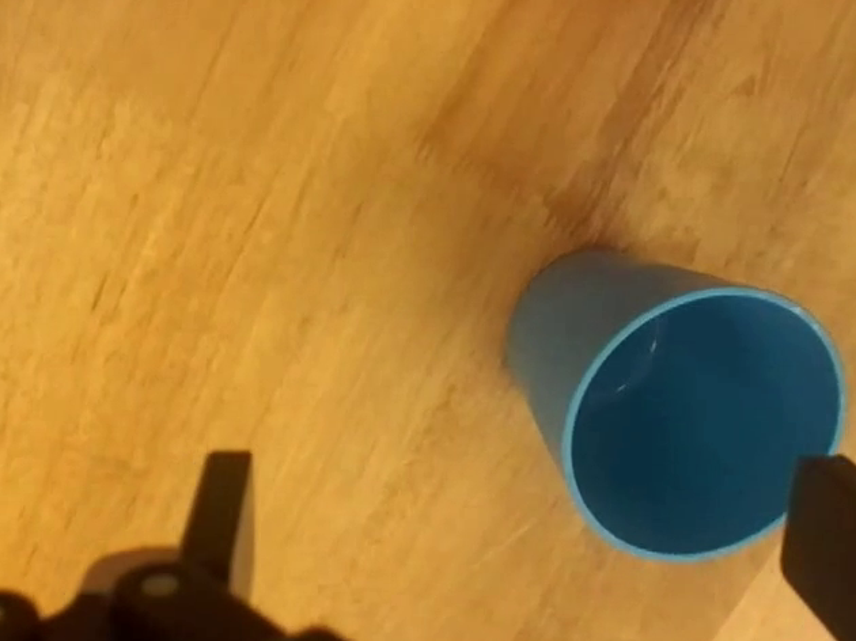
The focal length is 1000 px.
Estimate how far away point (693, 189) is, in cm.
32.4
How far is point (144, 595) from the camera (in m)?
0.113
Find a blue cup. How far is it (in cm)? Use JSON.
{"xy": [673, 364], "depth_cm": 33.1}
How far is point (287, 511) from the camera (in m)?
0.345
